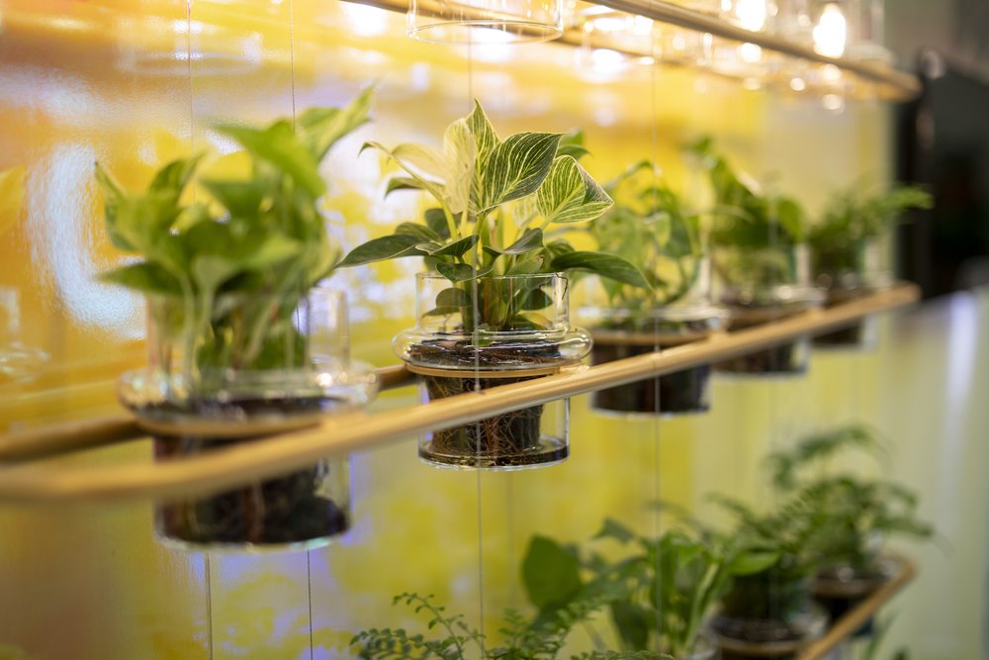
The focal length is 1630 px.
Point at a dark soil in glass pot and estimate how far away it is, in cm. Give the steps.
Position in the image: (260, 501)
Endpoints: (153, 445), (347, 513)
Apparent span = √((347 - 153)² + (513 - 445)²) = 206 px
Actual span ≈ 12.2 cm
Depth = focal length · actual span / apparent span = 1630 · 12.2 / 206 = 96.5 cm
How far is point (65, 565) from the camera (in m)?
1.105
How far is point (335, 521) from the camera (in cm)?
100.2
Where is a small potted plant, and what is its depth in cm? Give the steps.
Position in the image: (242, 326)
Endpoints: (234, 128), (250, 547)
Apparent span = √((250 - 234)² + (547 - 128)²) = 419 px
Actual span ≈ 24.8 cm
Depth = focal length · actual span / apparent span = 1630 · 24.8 / 419 = 96.5 cm
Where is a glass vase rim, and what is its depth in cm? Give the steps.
Position in the image: (504, 276)
Endpoints: (415, 276), (568, 276)
Apparent span = 568 - 415 = 153 px
Actual span ≈ 11.0 cm
Depth = focal length · actual span / apparent span = 1630 · 11.0 / 153 = 117.2 cm
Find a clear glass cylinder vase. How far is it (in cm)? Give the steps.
Position in the image: (247, 410)
Endpoints: (239, 297), (259, 548)
Apparent span = √((259 - 239)² + (548 - 297)²) = 252 px
Actual span ≈ 15.0 cm
Depth = focal length · actual span / apparent span = 1630 · 15.0 / 252 = 97.0 cm
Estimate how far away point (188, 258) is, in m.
0.956
